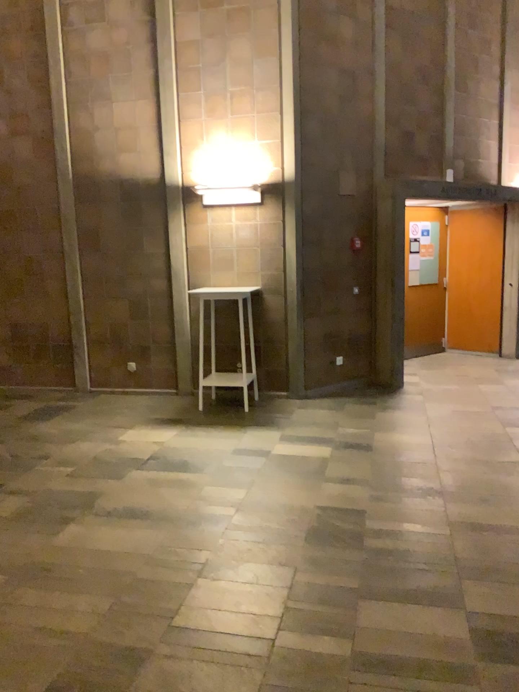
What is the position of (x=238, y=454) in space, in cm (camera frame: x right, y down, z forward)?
(-16, 88, 438)

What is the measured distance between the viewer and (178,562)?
286 cm

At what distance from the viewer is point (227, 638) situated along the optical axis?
7.52ft

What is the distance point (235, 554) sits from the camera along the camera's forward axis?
2928 mm

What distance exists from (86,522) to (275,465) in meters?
1.40

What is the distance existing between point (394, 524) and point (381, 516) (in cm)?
12

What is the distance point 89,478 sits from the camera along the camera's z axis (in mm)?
3967

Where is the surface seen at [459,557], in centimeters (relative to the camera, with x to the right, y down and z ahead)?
(100, 109, 286)

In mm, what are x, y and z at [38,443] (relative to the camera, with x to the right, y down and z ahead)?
(-1836, 874, 4785)

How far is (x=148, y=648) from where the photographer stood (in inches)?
87.6

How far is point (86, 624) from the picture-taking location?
2391 millimetres

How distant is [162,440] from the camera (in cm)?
473

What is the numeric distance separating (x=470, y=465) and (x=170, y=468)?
2126 mm

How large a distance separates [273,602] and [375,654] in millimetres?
515

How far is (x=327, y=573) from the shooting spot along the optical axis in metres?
2.75

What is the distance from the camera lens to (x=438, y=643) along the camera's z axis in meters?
2.24
